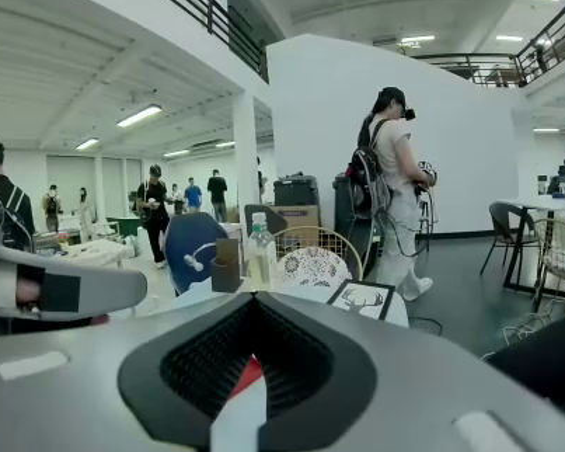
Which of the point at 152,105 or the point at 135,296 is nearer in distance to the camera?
the point at 135,296

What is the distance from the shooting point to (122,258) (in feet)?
5.659

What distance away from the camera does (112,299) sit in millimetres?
101

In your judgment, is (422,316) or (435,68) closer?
(422,316)

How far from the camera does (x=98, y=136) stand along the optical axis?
135.23 inches

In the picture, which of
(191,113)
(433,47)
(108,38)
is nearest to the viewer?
(108,38)

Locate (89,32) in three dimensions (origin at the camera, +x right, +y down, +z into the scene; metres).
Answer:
(-1.767, -1.717, 0.966)

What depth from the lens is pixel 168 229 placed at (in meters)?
1.175

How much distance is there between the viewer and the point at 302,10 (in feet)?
12.204

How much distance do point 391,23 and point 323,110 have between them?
13.161 feet

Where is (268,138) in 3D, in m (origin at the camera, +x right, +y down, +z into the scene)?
(-0.326, -2.167, 4.943)

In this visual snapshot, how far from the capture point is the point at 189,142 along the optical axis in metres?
4.430

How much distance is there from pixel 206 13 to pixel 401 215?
10.188 ft

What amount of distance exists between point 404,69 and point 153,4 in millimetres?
3190

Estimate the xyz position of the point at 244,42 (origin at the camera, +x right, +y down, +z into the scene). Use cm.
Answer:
(-56.1, -295.7, 263.6)

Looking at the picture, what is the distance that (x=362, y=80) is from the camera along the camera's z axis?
257.6 centimetres

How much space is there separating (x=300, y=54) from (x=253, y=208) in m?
2.867

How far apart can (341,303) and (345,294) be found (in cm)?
4.8

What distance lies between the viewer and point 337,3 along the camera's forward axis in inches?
135.64

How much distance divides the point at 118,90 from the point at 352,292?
11.662 ft

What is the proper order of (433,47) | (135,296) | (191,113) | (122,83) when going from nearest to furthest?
(135,296), (122,83), (191,113), (433,47)

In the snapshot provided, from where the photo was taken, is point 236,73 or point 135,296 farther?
point 236,73

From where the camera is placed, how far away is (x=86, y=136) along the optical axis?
3225 millimetres
